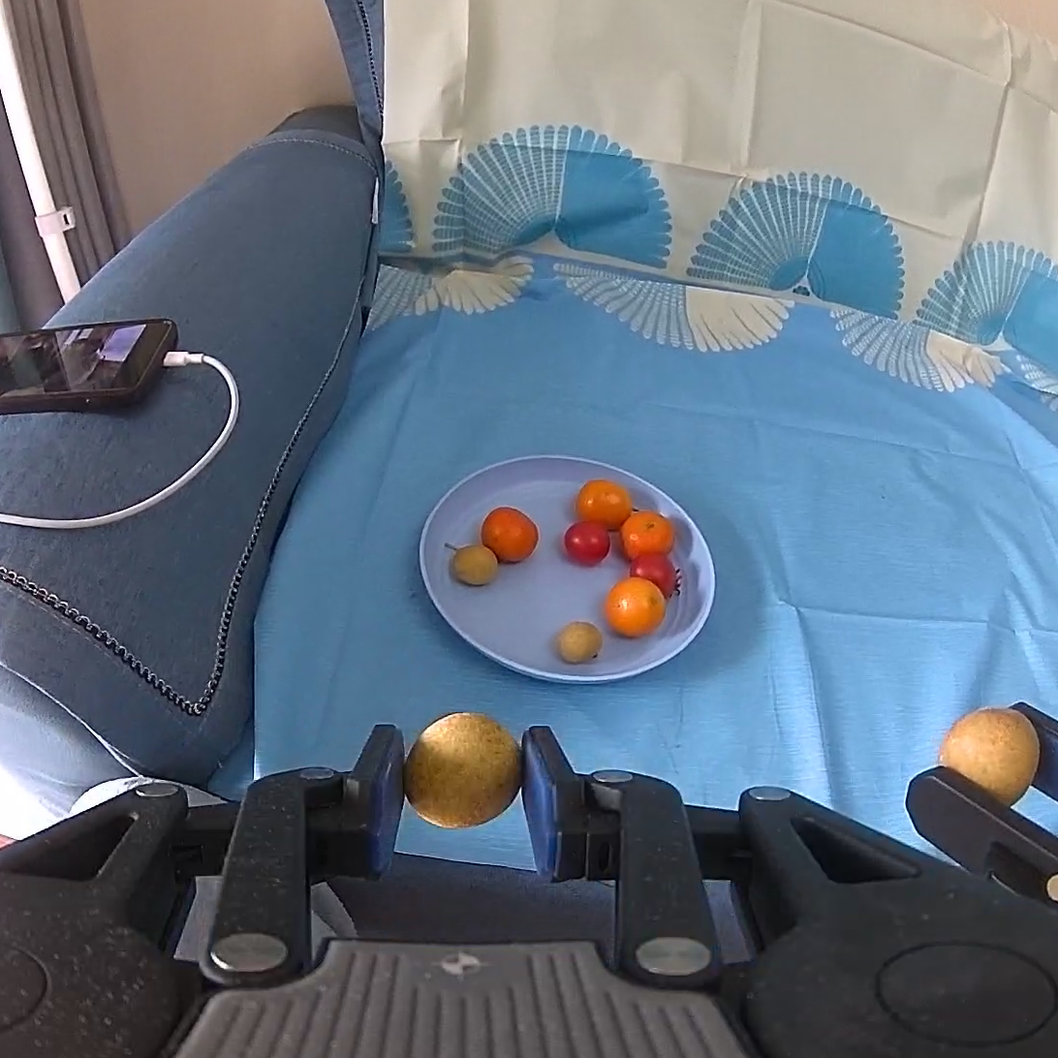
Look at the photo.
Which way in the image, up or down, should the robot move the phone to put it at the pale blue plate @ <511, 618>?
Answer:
down
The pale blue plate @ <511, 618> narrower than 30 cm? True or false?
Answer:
true
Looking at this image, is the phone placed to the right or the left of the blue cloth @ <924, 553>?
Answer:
left
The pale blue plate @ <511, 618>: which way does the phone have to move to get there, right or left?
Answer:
right
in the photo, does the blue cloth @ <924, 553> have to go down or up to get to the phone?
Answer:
up
